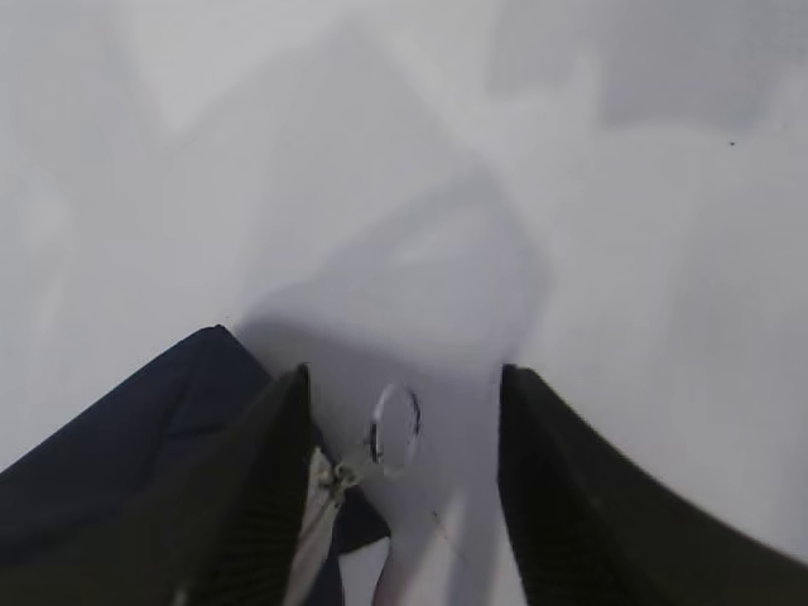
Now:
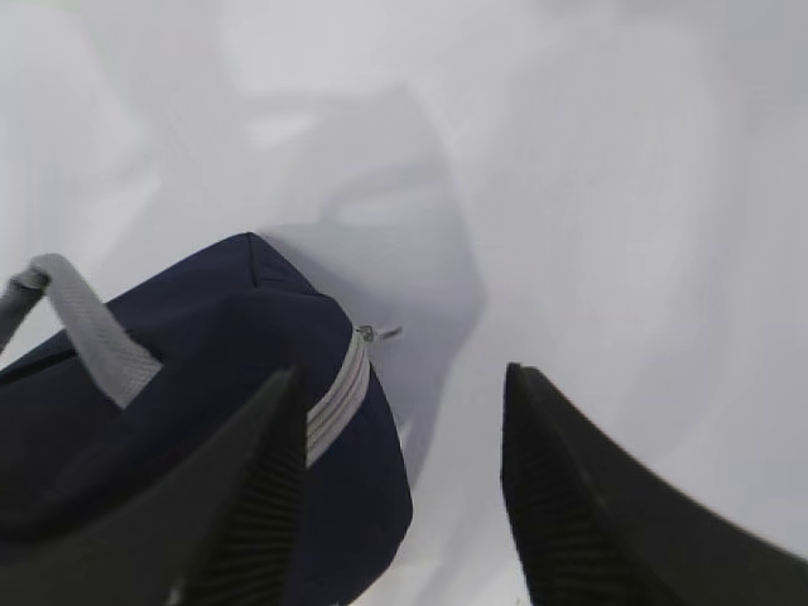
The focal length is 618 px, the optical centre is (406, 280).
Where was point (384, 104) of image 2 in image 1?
[360, 83]
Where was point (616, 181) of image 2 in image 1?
[755, 123]
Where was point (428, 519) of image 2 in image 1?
out of view
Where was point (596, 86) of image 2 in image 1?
out of view
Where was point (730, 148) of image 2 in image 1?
out of view
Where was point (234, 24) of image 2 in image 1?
[158, 23]
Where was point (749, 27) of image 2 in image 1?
out of view
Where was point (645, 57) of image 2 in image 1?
out of view
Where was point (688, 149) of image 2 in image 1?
out of view
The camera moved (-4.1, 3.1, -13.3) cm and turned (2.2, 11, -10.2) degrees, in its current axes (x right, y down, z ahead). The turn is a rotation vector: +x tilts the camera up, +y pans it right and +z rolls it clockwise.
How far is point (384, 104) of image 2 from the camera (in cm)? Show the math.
Same point in image 1: (360, 83)
Lens distortion: small
Without the rotation = (360, 83) rotated by (-2.2, -11, 10.2) degrees = (274, 88)
Parallax in x = 274 − 384 = -110 px
Pixels from centre = 274 − 406 = -132 px
Depth = (focal length × move right − pixels from centre × move ahead) / parallax = (618 × (-4.1) − (-132) × (-13.3)) / (-110) = (-2533.8 − 1755.6) / (-110) = -4289.4 / (-110) = 39.0 cm
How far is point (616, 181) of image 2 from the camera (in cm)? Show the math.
Same point in image 1: (755, 123)
Lens distortion: small
Without the rotation = (755, 123) rotated by (-2.2, -11, 10.2) degrees = (629, 208)
Parallax in y = 208 − 181 = 27 px
Pixels from centre = 208 − 280 = -72 px
Depth = (focal length × move down − pixels from centre × move ahead) / parallax = (618 × 3.1 − (-72) × (-13.3)) / 27 = (1915.8 − 957.6) / 27 = 958.2 / 27 = 35.5 cm
